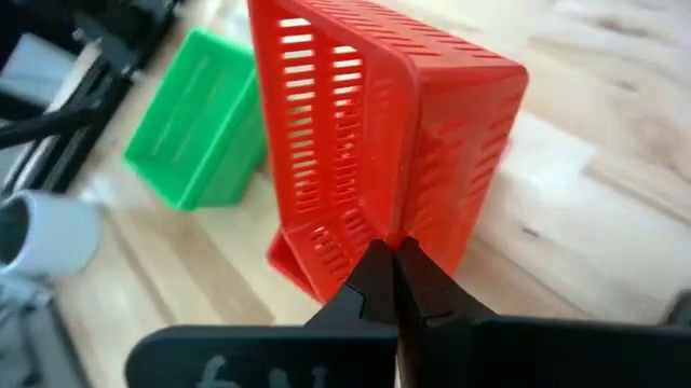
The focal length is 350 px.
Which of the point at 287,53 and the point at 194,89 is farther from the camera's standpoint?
the point at 194,89

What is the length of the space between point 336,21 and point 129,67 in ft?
1.62

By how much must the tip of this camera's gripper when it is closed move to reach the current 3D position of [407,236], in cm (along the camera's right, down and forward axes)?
(0.8, -0.6, -0.2)

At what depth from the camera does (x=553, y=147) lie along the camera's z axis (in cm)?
25.4

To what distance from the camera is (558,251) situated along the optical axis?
239 millimetres

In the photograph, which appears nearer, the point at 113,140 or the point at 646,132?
the point at 646,132

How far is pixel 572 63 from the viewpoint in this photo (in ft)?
0.85

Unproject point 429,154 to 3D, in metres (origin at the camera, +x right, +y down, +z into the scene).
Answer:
(0.023, -0.011, 0.097)

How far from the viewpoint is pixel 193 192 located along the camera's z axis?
1.034 feet

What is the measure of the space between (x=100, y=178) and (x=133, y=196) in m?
0.09

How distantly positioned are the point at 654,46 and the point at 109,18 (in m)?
0.57

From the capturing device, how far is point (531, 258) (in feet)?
0.80

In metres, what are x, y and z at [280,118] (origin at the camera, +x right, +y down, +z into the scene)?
(-0.036, -0.041, 0.186)

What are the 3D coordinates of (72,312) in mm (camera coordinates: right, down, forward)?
(-372, 158, 469)

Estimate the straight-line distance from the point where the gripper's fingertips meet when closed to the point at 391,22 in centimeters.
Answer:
8.6

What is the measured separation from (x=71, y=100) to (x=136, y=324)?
1.260ft

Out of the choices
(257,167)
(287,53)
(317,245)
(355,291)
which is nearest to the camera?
(355,291)

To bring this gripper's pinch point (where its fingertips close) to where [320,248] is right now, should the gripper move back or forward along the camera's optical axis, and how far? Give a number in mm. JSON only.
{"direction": "forward", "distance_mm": 106}

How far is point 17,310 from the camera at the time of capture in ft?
1.70

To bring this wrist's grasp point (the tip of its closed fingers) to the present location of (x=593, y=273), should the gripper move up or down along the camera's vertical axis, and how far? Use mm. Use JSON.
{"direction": "down", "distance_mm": 32}

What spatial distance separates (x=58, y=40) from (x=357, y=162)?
901 mm

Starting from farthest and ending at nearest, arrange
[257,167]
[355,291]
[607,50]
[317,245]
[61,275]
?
[61,275] > [257,167] > [607,50] > [317,245] > [355,291]

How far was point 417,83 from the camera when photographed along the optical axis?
81 mm

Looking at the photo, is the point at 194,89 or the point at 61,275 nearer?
the point at 194,89

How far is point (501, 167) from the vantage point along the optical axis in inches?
10.50

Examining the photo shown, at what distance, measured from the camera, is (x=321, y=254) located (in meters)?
0.21

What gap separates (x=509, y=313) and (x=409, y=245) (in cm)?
18.7
